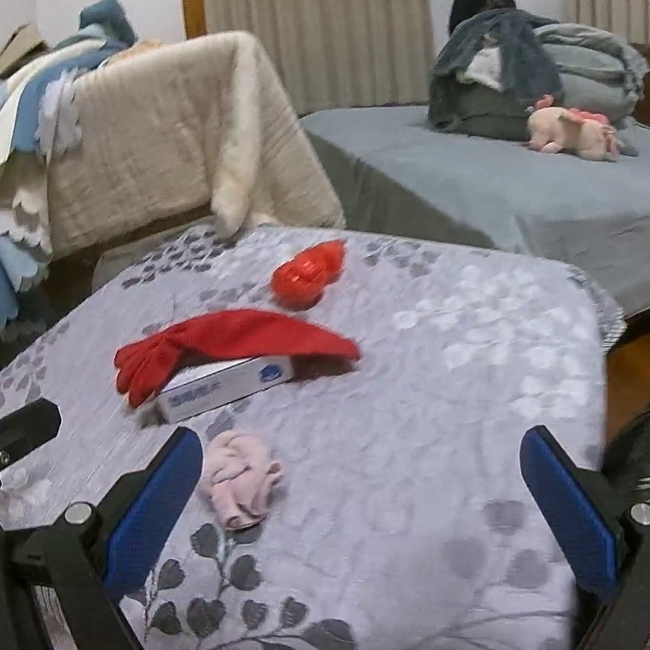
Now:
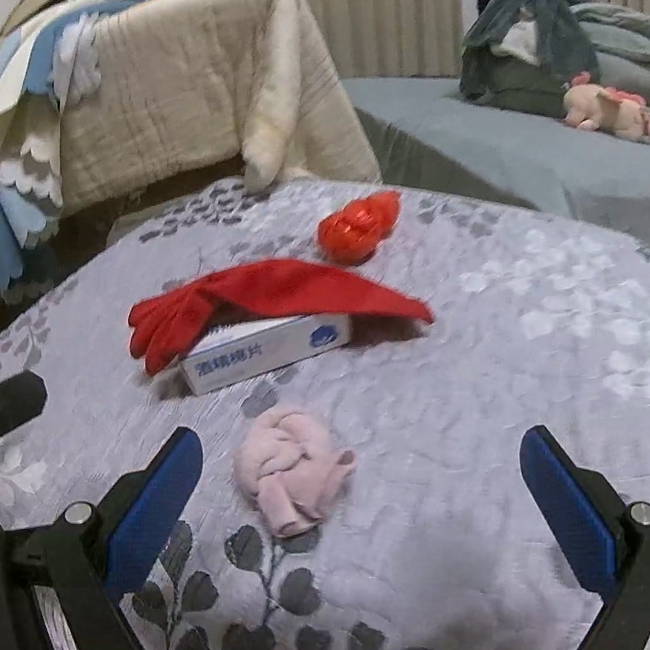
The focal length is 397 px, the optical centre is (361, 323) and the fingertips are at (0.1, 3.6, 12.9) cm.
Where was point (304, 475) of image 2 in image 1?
[245, 482]
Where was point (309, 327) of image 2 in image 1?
[258, 367]
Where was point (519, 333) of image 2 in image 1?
[440, 364]
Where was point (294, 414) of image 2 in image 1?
[241, 436]
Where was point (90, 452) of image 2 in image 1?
[85, 472]
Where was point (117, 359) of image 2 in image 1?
[106, 395]
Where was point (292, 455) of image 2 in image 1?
[237, 468]
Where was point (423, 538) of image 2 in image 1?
[342, 533]
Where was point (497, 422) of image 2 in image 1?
[410, 442]
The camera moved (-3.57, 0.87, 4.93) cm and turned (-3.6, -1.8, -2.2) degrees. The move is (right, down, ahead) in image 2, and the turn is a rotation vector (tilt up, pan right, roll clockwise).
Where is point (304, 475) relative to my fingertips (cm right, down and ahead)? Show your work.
In image 1: (245, 482)
Lens distortion: too large to triangulate
Depth ≈ 14.8 cm
Right of the camera ≈ -2.3 cm
Down from the camera ≈ 6.0 cm
From the fingertips = (right, down, depth) - fingertips = (-2.3, 6.0, 14.8) - (0.1, 3.6, 12.9) = (-2.4, 2.4, 1.9) cm
Between the fingers? no
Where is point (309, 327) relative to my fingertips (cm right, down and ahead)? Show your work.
In image 1: (258, 367)
Lens distortion: too large to triangulate
Depth ≈ 23.2 cm
Right of the camera = (x - centre x) · depth / focal length = (309 - 361) · 23.2 / 397 = -3.0 cm
Down from the camera = (y - centre y) · depth / focal length = (327 - 323) · 23.2 / 397 = 0.2 cm
From the fingertips = (right, down, depth) - fingertips = (-3.0, 0.2, 23.2) - (0.1, 3.6, 12.9) = (-3.1, -3.4, 10.3) cm
Between the fingers? no
